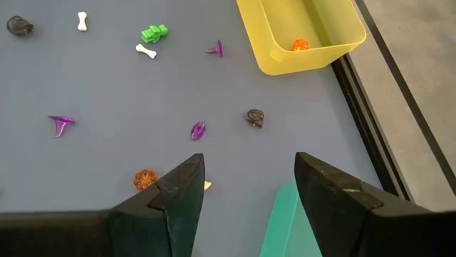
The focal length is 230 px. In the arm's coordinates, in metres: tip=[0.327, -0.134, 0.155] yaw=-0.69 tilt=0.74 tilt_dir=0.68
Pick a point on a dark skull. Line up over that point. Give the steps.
Dark skull: pixel (254, 118)
Where the gripper would land: (210, 195)
Error right in the image ~ 0.051 m
Error up in the image ~ 0.091 m
Image right, in the arm's axes = (cos(yaw), sin(yaw)) = (cos(-0.69), sin(-0.69)) = (0.771, -0.637)
Image up, in the arm's axes = (-sin(yaw), cos(yaw)) = (0.637, 0.771)
Move = error right * image right + error up * image up = 0.051 * (0.771, -0.637) + 0.091 * (0.637, 0.771) = (0.097, 0.038) m
Target = tip + move = (0.327, -0.134) + (0.097, 0.038) = (0.424, -0.096) m
Length of the move = sqrt(0.097**2 + 0.038**2) = 0.104 m
Lined up to begin with (within 0.02 m)? 0.104 >= 0.02, so no
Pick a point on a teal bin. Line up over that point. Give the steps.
Teal bin: pixel (285, 221)
Where the gripper would land: (210, 195)
Error right in the image ~ 0.066 m
Error up in the image ~ -0.026 m
Image right, in the arm's axes = (cos(yaw), sin(yaw)) = (cos(-0.69), sin(-0.69)) = (0.771, -0.637)
Image up, in the arm's axes = (-sin(yaw), cos(yaw)) = (0.637, 0.771)
Move = error right * image right + error up * image up = 0.066 * (0.771, -0.637) + (-0.026) * (0.637, 0.771) = (0.034, -0.062) m
Target = tip + move = (0.327, -0.134) + (0.034, -0.062) = (0.361, -0.196) m
Length of the move = sqrt(0.034**2 + (-0.062)**2) = 0.071 m
Lined up to begin with (within 0.02 m)? 0.071 >= 0.02, so no
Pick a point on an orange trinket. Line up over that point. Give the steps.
Orange trinket: pixel (299, 44)
Where the gripper would land: (210, 195)
Error right in the image ~ 0.119 m
Error up in the image ~ 0.207 m
Image right, in the arm's axes = (cos(yaw), sin(yaw)) = (cos(-0.69), sin(-0.69)) = (0.771, -0.637)
Image up, in the arm's axes = (-sin(yaw), cos(yaw)) = (0.637, 0.771)
Move = error right * image right + error up * image up = 0.119 * (0.771, -0.637) + 0.207 * (0.637, 0.771) = (0.224, 0.084) m
Target = tip + move = (0.327, -0.134) + (0.224, 0.084) = (0.551, -0.050) m
Length of the move = sqrt(0.224**2 + 0.084**2) = 0.239 m
Lined up to begin with (within 0.02 m)? 0.239 >= 0.02, so no
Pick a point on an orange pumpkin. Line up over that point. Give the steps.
Orange pumpkin: pixel (144, 179)
Where the gripper would land: (210, 195)
Error right in the image ~ -0.070 m
Error up in the image ~ 0.015 m
Image right, in the arm's axes = (cos(yaw), sin(yaw)) = (cos(-0.69), sin(-0.69)) = (0.771, -0.637)
Image up, in the arm's axes = (-sin(yaw), cos(yaw)) = (0.637, 0.771)
Move = error right * image right + error up * image up = -0.070 * (0.771, -0.637) + 0.015 * (0.637, 0.771) = (-0.044, 0.056) m
Target = tip + move = (0.327, -0.134) + (-0.044, 0.056) = (0.283, -0.078) m
Length of the move = sqrt((-0.044)**2 + 0.056**2) = 0.071 m
Lined up to begin with (within 0.02 m)? 0.071 >= 0.02, so no
